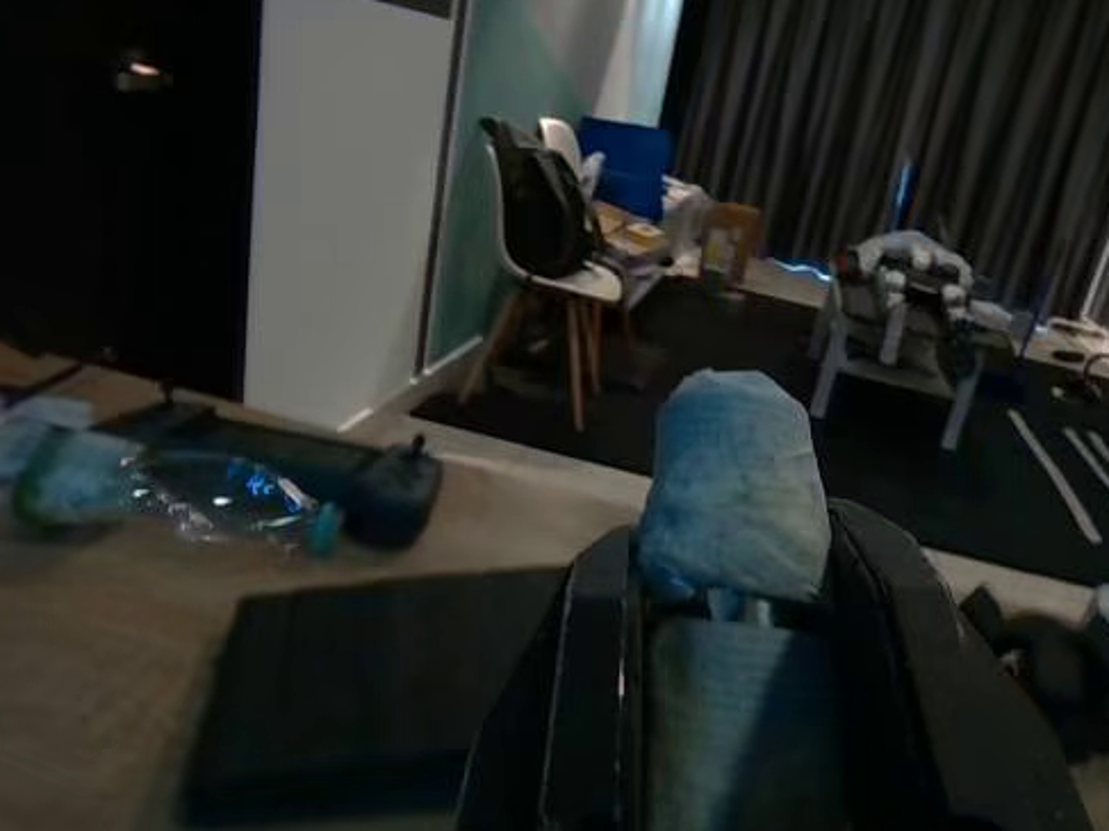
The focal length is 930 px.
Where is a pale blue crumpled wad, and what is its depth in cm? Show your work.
Position in the image: (725, 490)
Endpoints: (653, 480), (828, 511)
Size in the image = sqrt((828 - 653)^2 + (511 - 480)^2) = 178 px
Real size: about 1.9 cm
Depth = focal length * real size / size in the image = 930 * 1.9 / 178 = 9.9 cm
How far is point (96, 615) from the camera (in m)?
0.43
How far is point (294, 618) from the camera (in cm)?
41.9
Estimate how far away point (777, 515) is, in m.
0.10
